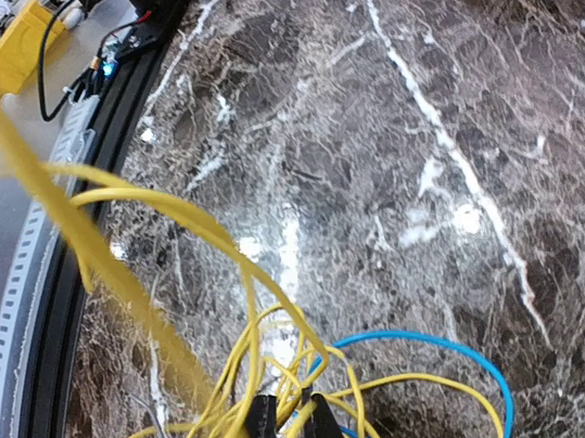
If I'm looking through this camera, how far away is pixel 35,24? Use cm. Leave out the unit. 44.2
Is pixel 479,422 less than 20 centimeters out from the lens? yes
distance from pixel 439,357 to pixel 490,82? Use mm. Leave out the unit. 136
